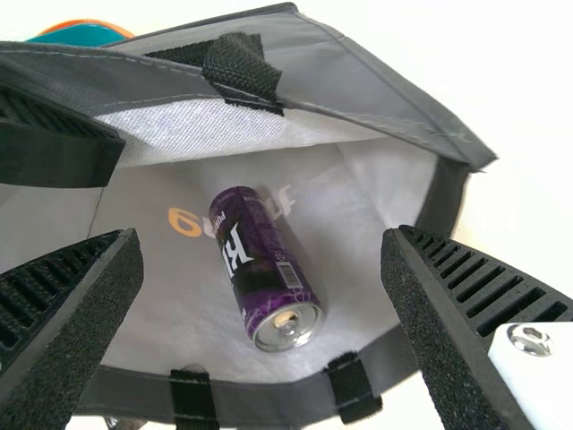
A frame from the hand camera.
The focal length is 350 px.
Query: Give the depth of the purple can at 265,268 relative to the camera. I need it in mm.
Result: 267
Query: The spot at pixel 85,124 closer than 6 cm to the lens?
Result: no
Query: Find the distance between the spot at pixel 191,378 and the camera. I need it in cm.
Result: 22.0
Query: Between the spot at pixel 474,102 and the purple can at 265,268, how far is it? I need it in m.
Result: 0.260
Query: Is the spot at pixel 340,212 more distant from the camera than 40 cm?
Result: no
